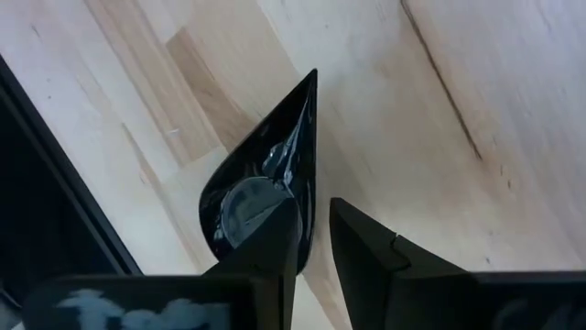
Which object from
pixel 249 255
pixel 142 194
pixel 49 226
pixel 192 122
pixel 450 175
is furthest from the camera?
pixel 49 226

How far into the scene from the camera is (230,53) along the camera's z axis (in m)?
0.11

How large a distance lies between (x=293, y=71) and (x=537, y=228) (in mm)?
92

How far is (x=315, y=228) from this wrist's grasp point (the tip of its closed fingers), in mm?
11

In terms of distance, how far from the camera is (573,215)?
86mm

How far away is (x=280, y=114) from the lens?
10.0 cm

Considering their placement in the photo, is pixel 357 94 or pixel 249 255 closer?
pixel 249 255

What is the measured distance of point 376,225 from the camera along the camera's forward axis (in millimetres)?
81

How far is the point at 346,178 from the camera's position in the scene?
0.354 feet

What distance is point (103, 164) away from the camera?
0.502ft

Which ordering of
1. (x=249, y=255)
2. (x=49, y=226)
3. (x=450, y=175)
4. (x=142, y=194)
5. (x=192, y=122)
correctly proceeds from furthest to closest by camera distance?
(x=49, y=226) → (x=142, y=194) → (x=192, y=122) → (x=450, y=175) → (x=249, y=255)

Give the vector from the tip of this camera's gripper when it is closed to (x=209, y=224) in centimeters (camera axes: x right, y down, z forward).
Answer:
(-4.3, 0.5, 0.7)

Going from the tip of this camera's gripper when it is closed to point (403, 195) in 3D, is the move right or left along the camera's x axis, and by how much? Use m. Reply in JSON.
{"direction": "right", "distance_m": 0.028}

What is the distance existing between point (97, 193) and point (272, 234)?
133 millimetres

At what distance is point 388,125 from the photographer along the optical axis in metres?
0.10

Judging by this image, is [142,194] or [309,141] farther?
[142,194]

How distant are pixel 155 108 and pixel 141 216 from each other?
0.06 meters

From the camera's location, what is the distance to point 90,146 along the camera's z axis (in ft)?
0.50

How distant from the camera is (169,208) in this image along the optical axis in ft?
0.47

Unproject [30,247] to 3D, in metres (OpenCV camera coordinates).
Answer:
(-0.178, 0.058, 0.202)

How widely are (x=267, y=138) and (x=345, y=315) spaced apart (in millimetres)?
82

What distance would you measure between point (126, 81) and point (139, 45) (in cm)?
1.8

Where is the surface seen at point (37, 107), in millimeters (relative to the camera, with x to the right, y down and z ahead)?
(-138, -30, 160)

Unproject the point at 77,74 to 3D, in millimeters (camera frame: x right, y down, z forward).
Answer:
(-104, -43, 143)

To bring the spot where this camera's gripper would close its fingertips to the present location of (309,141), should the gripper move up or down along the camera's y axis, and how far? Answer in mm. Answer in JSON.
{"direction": "up", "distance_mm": 26}

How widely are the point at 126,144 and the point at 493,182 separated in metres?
0.15

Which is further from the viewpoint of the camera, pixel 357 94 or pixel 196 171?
pixel 196 171
